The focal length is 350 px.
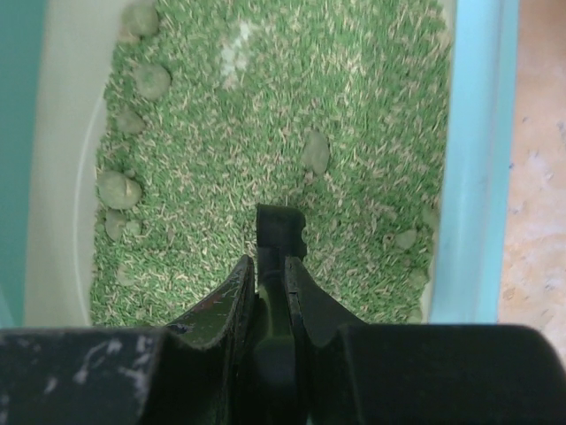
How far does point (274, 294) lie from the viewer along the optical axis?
4.76 inches

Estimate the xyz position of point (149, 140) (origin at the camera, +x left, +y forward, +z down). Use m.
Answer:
(0.125, 0.323, -0.070)

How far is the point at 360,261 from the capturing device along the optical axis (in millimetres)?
273

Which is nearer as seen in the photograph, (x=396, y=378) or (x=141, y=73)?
(x=396, y=378)

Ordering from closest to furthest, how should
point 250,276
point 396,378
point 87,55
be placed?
point 396,378 → point 250,276 → point 87,55

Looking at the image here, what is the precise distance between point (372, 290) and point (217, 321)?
0.706 ft

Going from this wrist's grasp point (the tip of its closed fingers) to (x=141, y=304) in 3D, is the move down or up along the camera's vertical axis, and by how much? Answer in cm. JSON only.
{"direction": "down", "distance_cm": 6.2}

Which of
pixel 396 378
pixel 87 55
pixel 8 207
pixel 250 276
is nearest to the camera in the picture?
pixel 396 378

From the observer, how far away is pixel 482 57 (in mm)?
125

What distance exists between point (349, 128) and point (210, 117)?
0.428ft

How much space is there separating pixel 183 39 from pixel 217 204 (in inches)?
6.37

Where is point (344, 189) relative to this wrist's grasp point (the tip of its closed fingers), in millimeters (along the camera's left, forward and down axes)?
(-52, 125, -40)

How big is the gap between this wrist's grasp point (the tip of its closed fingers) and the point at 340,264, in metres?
0.139

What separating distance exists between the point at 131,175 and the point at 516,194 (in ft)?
1.059

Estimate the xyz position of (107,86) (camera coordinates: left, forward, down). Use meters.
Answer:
(0.164, 0.320, -0.120)

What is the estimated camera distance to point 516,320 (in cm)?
26.0

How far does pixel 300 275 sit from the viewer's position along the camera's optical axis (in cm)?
11.7

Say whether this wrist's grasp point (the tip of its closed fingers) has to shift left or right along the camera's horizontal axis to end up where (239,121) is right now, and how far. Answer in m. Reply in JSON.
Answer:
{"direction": "left", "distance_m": 0.035}

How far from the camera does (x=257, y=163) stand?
29.1cm

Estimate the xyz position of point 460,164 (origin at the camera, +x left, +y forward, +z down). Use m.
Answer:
(-0.067, 0.130, -0.019)

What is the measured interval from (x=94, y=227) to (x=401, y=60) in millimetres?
302

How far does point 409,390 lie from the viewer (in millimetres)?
31

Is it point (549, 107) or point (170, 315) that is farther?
point (170, 315)

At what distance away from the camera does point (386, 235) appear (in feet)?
0.873

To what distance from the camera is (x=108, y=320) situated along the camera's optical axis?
0.322 metres

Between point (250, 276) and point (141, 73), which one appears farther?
point (141, 73)
